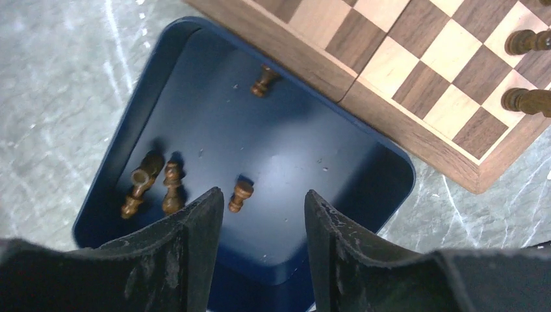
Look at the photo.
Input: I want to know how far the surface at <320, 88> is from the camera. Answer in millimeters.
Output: 195 mm
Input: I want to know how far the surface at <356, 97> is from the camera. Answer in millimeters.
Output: 197 mm
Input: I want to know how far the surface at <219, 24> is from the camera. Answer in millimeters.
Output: 184 mm
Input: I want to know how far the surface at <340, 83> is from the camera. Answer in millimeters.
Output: 194 mm
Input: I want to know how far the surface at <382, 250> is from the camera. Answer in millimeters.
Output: 68 mm
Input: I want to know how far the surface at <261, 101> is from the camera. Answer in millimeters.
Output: 221 mm
